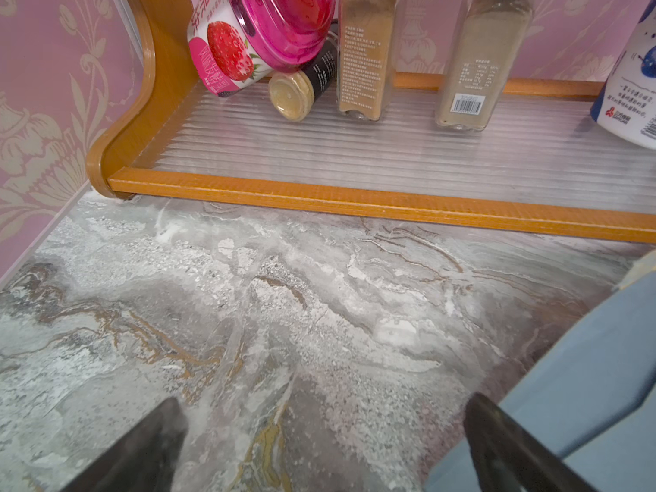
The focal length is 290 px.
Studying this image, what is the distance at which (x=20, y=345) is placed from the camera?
16.3cm

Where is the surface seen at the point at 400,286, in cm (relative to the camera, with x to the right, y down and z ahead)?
(4.6, 2.4, 18.3)

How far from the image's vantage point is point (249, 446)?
135 millimetres

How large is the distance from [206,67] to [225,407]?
24.4 centimetres

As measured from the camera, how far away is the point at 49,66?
10.32 inches

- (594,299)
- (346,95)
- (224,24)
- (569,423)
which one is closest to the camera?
(569,423)

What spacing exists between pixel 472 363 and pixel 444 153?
0.165 metres

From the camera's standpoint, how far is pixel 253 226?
0.696 ft

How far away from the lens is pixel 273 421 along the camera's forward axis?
0.462ft

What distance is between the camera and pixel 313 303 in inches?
6.96

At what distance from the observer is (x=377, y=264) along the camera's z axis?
0.632ft

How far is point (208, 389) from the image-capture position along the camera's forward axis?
0.490 ft

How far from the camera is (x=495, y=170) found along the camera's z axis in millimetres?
239

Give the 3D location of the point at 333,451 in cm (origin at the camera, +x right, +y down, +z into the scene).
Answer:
(0.2, 8.8, 13.4)

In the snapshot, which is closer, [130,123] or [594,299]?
[594,299]

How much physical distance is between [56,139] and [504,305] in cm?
40.0

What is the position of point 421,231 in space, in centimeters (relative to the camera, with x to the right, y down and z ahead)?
(6.7, -1.0, 20.8)

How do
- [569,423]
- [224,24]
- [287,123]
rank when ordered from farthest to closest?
[287,123] > [224,24] > [569,423]

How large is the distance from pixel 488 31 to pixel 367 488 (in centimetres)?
25.8

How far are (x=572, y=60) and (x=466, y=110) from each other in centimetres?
23.3

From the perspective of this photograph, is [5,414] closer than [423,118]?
Yes

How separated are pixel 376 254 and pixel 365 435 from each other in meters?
0.100

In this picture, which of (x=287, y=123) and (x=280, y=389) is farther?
(x=287, y=123)
